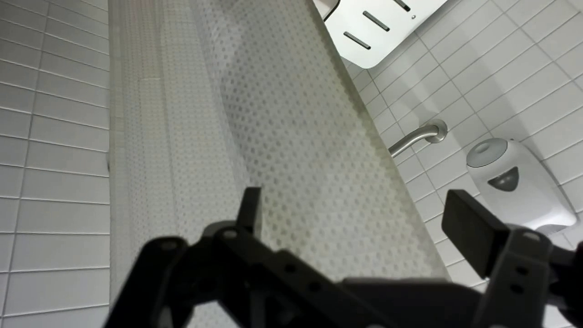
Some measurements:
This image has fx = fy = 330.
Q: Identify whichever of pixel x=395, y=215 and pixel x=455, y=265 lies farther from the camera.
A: pixel x=455, y=265
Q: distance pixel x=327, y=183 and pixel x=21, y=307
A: around 65.3 centimetres
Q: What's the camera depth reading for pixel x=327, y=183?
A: around 22.0 centimetres
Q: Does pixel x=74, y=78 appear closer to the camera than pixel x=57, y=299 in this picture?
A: no
